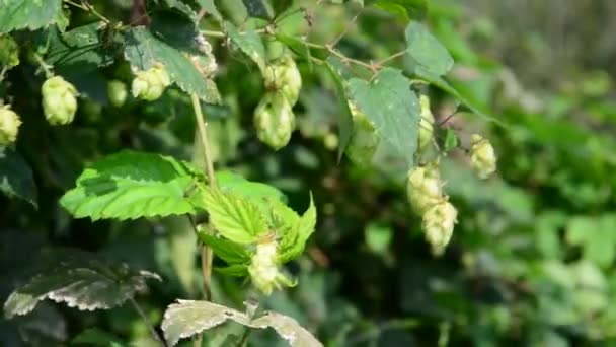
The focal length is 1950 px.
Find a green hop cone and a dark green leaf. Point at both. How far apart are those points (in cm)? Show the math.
Green hop cone: at (362, 139), depth ~ 98.7 cm
Dark green leaf: at (132, 188), depth ~ 98.6 cm
Gap across the image ~ 11.9 cm
Depth gap = 98.7 - 98.6 = 0.1 cm
Straight-line distance = sqrt(gap across the image**2 + depth gap**2) = sqrt(11.9**2 + 0.1**2) = 11.9 cm
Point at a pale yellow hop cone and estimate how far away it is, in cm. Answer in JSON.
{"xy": [440, 224], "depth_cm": 97.4}
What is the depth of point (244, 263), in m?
0.933
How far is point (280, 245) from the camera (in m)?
0.929
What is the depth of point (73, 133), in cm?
119.6
